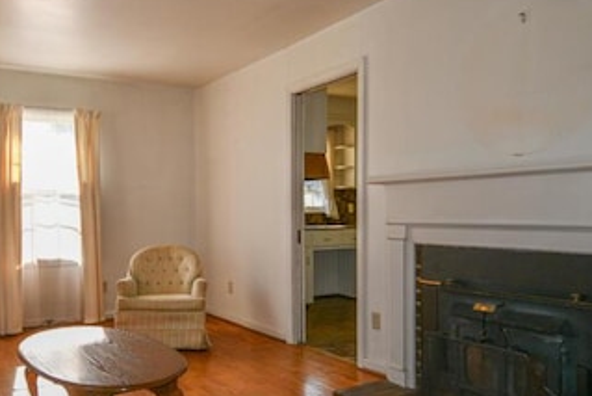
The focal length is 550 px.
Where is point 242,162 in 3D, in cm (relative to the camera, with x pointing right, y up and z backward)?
(-55, 33, -542)

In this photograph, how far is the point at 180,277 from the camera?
4906 mm

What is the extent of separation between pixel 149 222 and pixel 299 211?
6.45ft

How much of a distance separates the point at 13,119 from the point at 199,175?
2.01m

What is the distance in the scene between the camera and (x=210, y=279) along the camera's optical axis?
600 centimetres

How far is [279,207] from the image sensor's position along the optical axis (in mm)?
4873

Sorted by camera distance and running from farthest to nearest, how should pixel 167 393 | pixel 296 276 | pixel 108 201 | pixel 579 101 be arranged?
pixel 108 201
pixel 296 276
pixel 579 101
pixel 167 393

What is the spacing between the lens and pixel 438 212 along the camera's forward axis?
337 cm

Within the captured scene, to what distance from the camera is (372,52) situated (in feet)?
13.1

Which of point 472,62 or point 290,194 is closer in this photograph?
point 472,62

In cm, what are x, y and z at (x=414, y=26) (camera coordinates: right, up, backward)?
(71, 105, -372)

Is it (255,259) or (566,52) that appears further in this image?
(255,259)

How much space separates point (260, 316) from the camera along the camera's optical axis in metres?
5.12

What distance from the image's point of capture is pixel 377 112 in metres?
3.93

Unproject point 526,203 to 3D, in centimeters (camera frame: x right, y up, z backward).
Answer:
(113, -4, -296)

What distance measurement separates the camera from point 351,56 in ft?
13.7

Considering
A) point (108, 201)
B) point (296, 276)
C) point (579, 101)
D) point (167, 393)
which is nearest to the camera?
point (167, 393)

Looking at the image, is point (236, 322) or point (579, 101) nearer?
point (579, 101)

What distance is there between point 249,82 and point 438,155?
2374 millimetres

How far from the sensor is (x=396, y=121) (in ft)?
12.5

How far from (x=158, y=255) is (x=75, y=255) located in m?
1.09

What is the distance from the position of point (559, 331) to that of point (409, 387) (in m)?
1.05

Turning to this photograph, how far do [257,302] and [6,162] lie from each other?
2698 mm
